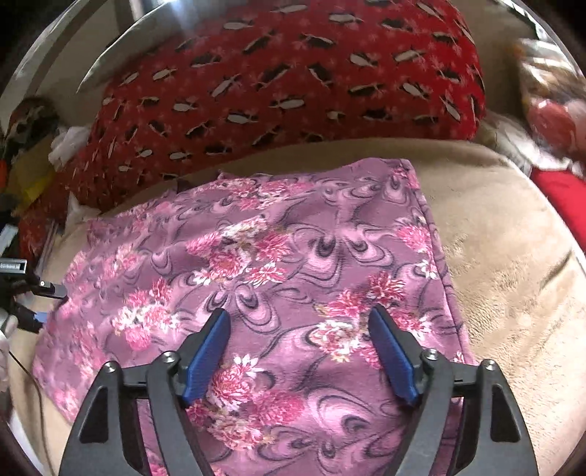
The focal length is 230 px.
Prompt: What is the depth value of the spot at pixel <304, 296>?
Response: Depth: 117mm.

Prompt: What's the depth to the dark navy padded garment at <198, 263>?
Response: I can't see the dark navy padded garment here.

